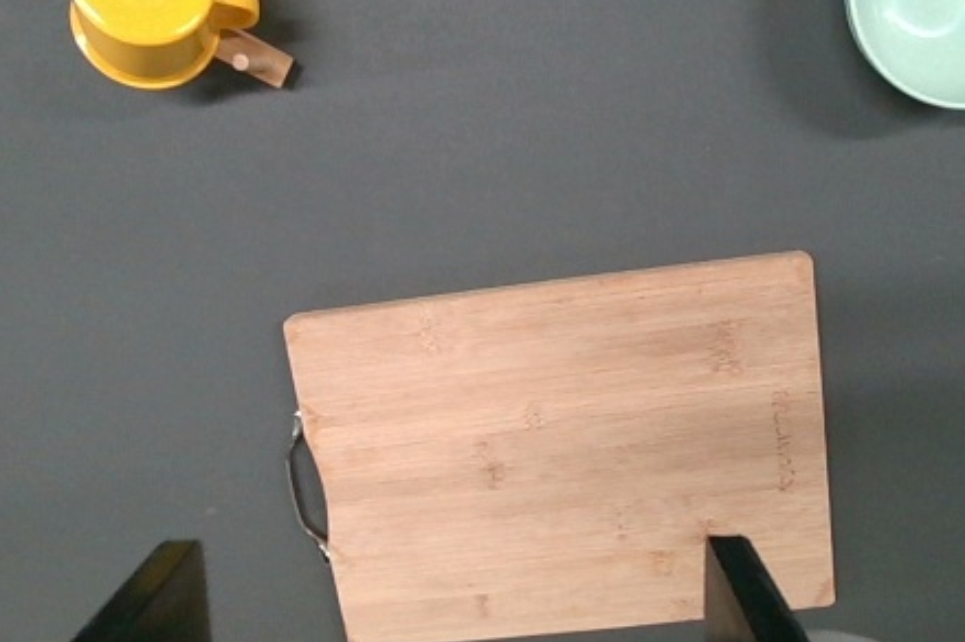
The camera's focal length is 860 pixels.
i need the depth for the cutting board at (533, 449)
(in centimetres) In camera coordinates, the cutting board at (533, 449) has a depth of 54.5 centimeters.
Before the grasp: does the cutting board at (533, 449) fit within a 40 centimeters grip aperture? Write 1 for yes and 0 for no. 1
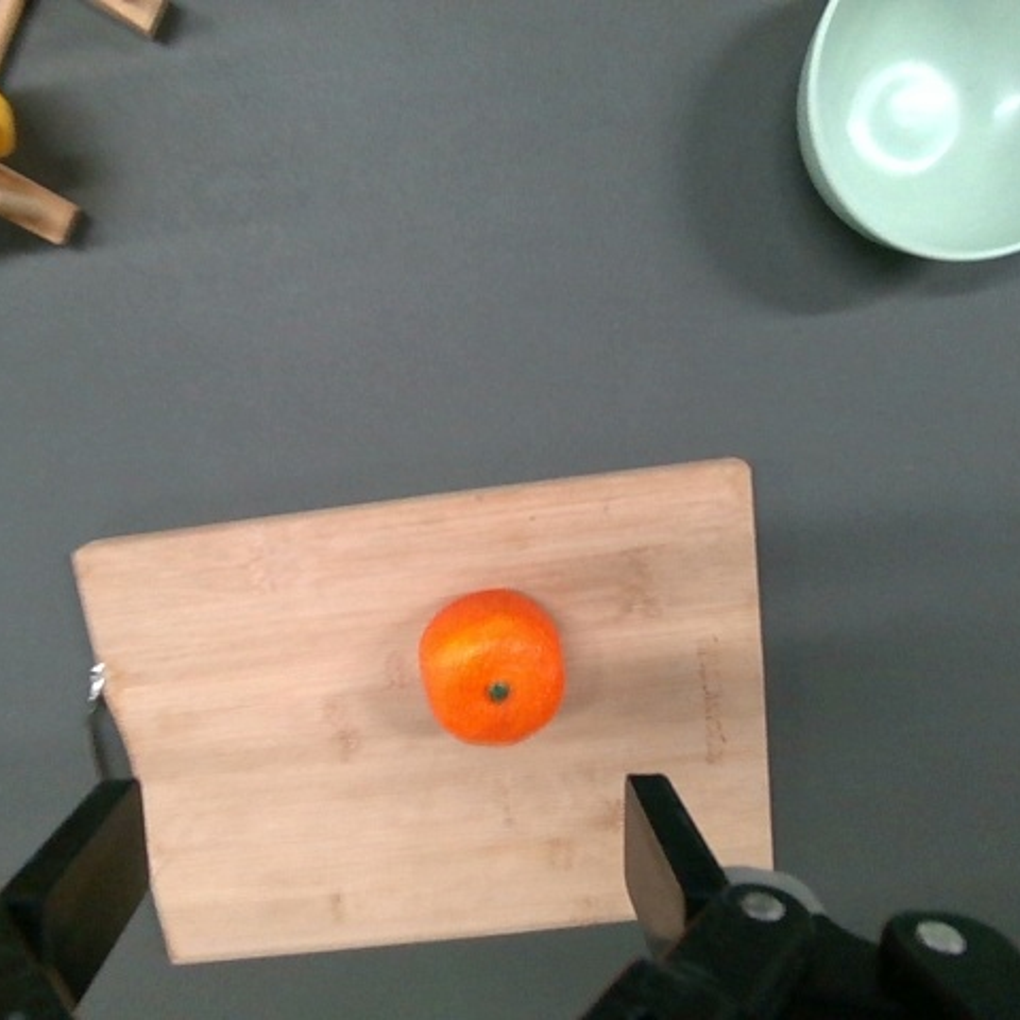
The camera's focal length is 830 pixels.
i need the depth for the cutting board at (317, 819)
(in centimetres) In camera coordinates, the cutting board at (317, 819) has a depth of 43.0 centimeters.
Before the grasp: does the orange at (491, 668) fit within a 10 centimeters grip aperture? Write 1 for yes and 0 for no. 1
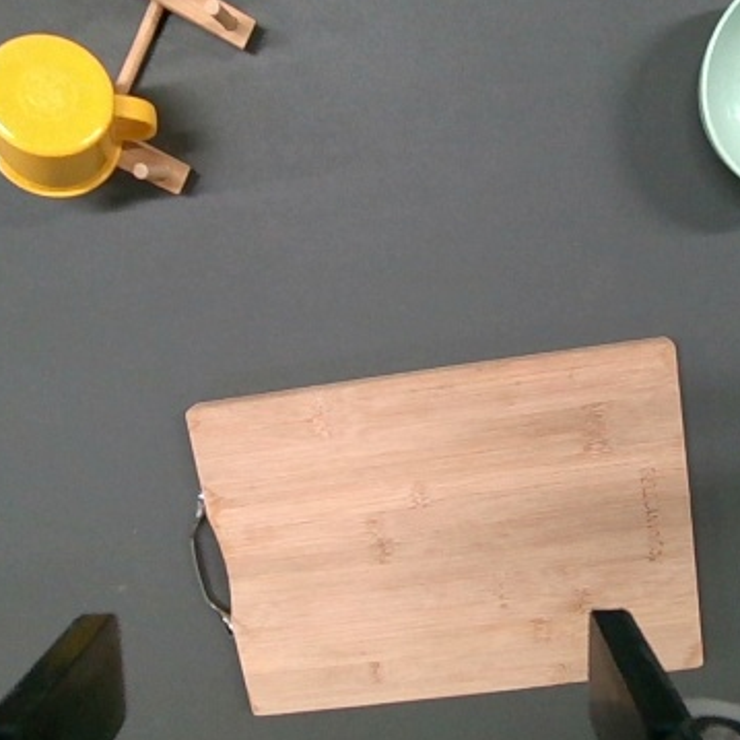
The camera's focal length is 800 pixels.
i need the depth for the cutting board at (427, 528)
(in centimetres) In camera coordinates, the cutting board at (427, 528) has a depth of 55.0 centimeters.
